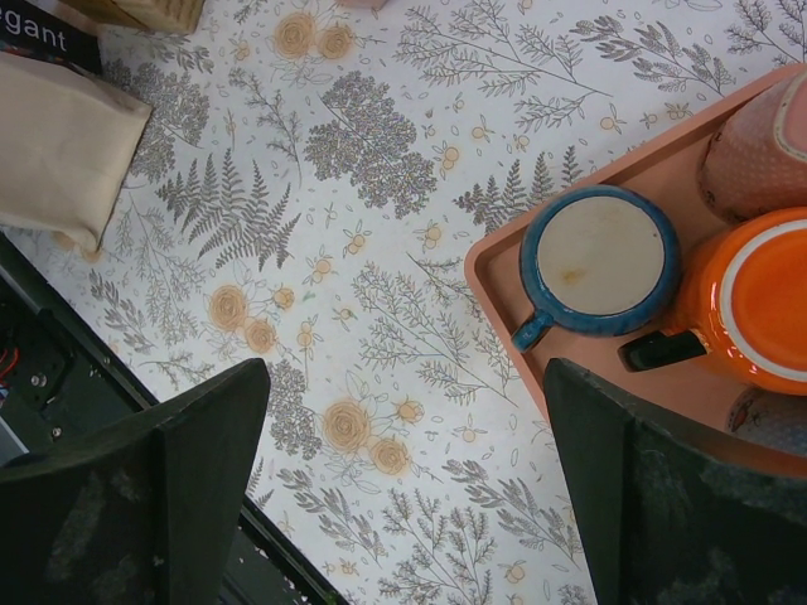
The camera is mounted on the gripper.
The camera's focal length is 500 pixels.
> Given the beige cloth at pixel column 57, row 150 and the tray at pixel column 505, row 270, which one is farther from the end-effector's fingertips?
beige cloth
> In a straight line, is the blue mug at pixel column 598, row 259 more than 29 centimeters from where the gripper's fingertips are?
nope
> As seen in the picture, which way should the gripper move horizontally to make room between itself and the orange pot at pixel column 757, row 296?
left
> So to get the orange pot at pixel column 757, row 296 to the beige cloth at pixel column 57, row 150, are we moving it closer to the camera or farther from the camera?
farther
